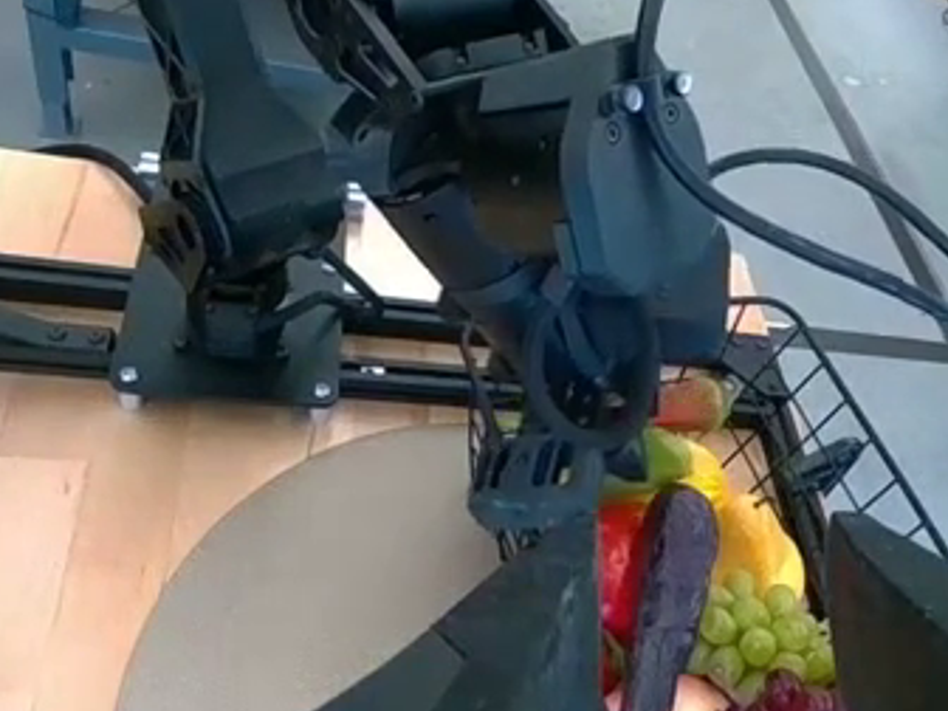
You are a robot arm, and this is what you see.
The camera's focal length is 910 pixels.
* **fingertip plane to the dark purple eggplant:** 300 mm.
